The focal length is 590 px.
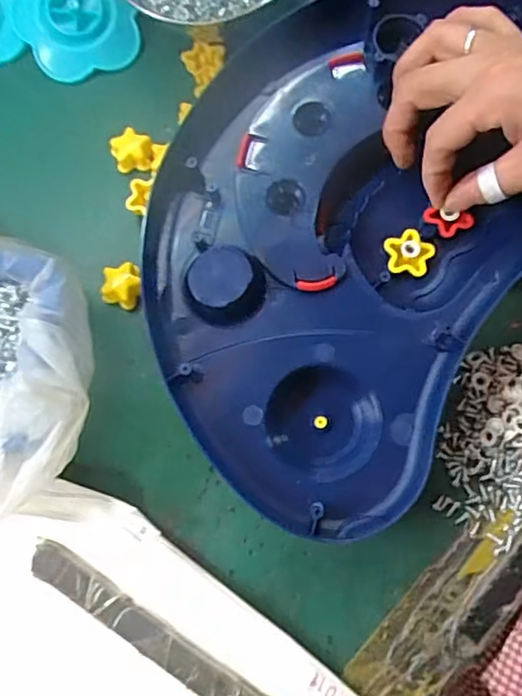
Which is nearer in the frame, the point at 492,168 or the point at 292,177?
the point at 492,168

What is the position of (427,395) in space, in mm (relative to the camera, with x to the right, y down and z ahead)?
(84, 24, 292)

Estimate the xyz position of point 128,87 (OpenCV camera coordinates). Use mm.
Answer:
(-84, -166, 373)

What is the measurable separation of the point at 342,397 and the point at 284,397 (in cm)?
3.6

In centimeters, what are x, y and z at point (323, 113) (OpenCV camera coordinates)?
(3.5, -13.3, 32.9)

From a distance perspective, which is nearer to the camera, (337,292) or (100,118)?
(337,292)

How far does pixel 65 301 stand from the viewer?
0.29m

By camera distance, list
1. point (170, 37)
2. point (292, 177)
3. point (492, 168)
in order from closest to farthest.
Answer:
point (492, 168) < point (292, 177) < point (170, 37)

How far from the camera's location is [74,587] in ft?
1.02

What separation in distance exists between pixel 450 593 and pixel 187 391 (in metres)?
0.17

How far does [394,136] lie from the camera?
0.31 meters

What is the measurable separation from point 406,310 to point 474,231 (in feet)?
0.21

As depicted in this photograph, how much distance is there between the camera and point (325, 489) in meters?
0.29

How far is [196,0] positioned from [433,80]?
14.3cm

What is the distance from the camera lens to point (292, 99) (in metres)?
0.33

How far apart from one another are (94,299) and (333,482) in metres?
0.17

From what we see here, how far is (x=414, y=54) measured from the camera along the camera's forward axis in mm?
301

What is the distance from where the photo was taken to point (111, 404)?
33.7 centimetres

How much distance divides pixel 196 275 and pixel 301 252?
0.187 feet

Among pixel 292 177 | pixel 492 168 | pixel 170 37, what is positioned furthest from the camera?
pixel 170 37

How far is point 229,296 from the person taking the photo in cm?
29.3

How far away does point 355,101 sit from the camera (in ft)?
1.07

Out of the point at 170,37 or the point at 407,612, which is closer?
the point at 407,612
